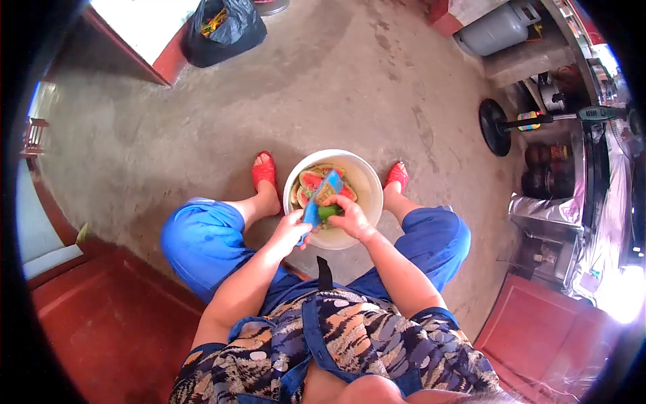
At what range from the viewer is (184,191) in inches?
26.59

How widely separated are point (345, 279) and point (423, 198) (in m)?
0.50

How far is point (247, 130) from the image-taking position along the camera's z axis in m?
0.69

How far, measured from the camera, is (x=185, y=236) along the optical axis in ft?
1.00

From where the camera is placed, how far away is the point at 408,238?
49.2cm

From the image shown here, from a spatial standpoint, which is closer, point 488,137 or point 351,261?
point 351,261

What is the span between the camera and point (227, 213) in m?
0.43

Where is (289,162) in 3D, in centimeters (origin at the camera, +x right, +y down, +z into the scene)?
(-16.3, -14.8, 74.2)

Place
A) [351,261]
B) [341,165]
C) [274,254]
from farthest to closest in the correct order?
[351,261] → [341,165] → [274,254]

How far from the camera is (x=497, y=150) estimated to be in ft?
3.32

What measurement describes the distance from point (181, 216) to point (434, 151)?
99.8 cm

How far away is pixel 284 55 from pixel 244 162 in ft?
1.56

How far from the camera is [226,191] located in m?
0.69

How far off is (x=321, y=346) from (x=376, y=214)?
1.364ft

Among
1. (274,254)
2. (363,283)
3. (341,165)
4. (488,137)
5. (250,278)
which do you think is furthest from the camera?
(488,137)

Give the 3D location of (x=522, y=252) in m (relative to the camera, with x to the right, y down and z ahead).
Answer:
(1.624, 0.429, 1.167)

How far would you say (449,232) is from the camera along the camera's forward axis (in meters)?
0.42

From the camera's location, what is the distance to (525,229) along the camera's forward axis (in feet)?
3.73

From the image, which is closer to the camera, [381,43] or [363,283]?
[363,283]

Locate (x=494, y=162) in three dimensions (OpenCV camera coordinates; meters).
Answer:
(1.042, -0.258, 1.017)

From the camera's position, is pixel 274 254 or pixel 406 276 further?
pixel 274 254

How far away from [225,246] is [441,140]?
999 mm

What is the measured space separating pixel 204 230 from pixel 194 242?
0.106 feet
